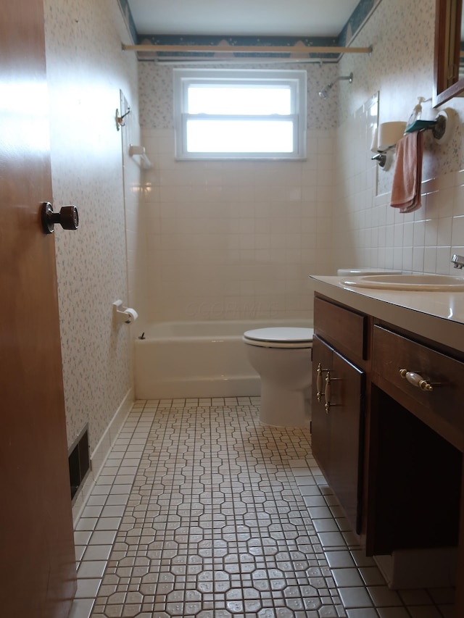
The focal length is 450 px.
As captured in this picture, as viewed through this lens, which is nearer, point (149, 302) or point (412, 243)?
point (412, 243)

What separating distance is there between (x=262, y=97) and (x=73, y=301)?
2.56m

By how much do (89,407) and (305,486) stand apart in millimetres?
902

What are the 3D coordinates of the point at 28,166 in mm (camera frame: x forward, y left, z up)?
(888, 398, 279)

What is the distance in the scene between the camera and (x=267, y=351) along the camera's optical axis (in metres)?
2.30

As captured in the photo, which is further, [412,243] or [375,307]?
[412,243]

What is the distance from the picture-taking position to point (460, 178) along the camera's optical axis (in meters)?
1.65

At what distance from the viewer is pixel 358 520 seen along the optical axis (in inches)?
47.2

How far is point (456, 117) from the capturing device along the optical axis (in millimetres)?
1667

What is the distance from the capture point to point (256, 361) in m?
2.39

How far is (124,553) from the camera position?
1.38 metres

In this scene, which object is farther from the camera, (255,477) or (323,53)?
(323,53)

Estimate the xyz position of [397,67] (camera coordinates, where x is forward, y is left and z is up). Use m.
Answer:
(2.22, -0.81, 1.18)

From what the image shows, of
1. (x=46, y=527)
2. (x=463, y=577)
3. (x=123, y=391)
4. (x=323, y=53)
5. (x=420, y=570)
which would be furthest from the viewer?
(x=323, y=53)

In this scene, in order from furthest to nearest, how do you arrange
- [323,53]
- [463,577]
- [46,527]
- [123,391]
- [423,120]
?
[323,53], [123,391], [423,120], [46,527], [463,577]

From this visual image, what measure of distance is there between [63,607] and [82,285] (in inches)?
40.5

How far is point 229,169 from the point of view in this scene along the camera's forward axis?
3.43m

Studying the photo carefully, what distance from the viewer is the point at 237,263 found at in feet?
11.5

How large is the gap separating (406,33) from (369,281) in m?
1.44

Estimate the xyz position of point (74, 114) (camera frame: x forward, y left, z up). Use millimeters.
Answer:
(1638, 569, 703)

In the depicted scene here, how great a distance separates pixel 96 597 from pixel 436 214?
1766 millimetres

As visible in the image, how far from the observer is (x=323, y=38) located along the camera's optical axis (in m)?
3.28

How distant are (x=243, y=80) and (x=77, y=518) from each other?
3090 mm
